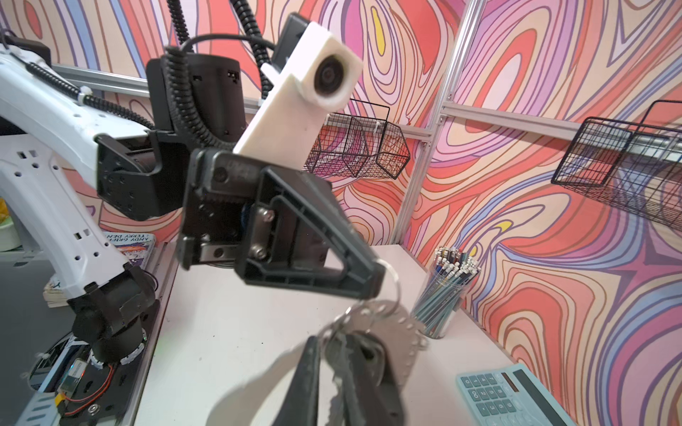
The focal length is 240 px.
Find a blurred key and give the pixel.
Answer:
(335, 410)

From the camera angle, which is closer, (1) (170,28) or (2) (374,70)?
(1) (170,28)

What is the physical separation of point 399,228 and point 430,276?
0.39 metres

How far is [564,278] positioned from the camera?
488 millimetres

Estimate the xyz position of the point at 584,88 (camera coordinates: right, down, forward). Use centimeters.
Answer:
(49.7, -22.6, 46.4)

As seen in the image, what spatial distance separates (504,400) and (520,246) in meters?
0.31

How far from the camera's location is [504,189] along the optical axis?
0.60m

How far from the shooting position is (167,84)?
0.501 feet

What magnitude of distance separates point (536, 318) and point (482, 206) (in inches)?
10.53

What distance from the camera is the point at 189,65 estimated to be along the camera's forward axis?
0.16 m

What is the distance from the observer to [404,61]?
66.4 cm

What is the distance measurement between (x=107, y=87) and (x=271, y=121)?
1.776 ft

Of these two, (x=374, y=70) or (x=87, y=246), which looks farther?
(x=374, y=70)

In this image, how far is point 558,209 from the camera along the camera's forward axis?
50.0 centimetres

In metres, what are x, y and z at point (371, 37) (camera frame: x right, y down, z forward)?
(0.108, -0.419, 0.610)

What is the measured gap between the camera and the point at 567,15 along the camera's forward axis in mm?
486

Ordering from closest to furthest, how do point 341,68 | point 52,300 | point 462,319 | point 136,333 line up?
point 341,68 → point 136,333 → point 52,300 → point 462,319

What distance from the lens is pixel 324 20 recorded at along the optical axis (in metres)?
0.56
